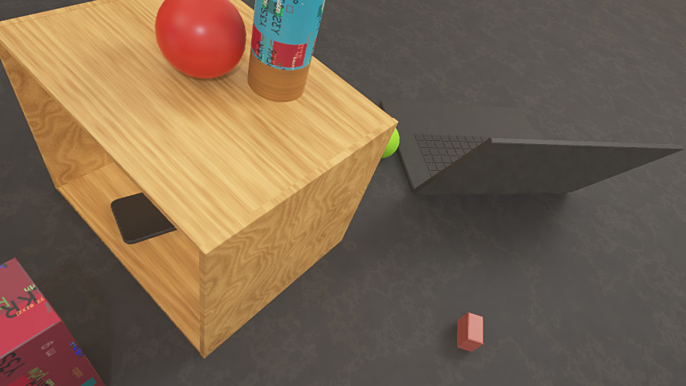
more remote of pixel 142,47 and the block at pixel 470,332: The block at pixel 470,332
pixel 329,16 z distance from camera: 1.036 m
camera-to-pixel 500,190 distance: 0.774 m
